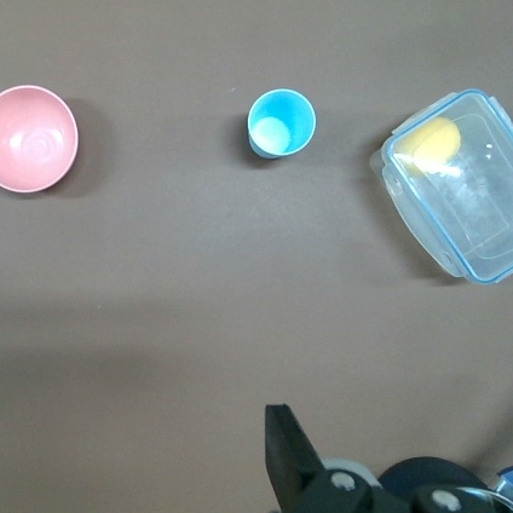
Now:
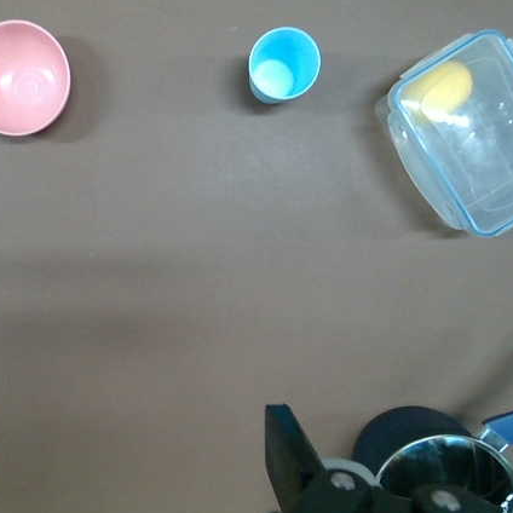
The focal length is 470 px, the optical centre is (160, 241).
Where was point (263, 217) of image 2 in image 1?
[266, 267]
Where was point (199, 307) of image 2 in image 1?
[205, 358]
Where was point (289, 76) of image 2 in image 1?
[287, 133]
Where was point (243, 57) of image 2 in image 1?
[242, 115]
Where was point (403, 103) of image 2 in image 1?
[396, 156]
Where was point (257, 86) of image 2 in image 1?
[256, 143]
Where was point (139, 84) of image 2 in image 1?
[144, 141]
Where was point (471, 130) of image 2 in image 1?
[463, 181]
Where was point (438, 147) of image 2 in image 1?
[432, 197]
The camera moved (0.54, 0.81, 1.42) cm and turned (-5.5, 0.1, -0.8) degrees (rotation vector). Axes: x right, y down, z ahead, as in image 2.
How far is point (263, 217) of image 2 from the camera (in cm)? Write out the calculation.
Same point in image 1: (266, 267)
Lens distortion: small
With the camera's turn undone = (266, 267) rotated by (5.5, -0.1, 0.8) degrees = (265, 223)
Disparity in y = 223 - 217 = 6 px, too small to triangulate
Depth by eye ≈ 60.1 cm
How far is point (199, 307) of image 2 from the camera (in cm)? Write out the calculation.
Same point in image 1: (205, 358)
Lens distortion: small
With the camera's turn undone = (205, 358) rotated by (5.5, -0.1, 0.8) degrees = (202, 312)
Disparity in y = 312 - 307 = 5 px, too small to triangulate
Depth by eye ≈ 61.9 cm
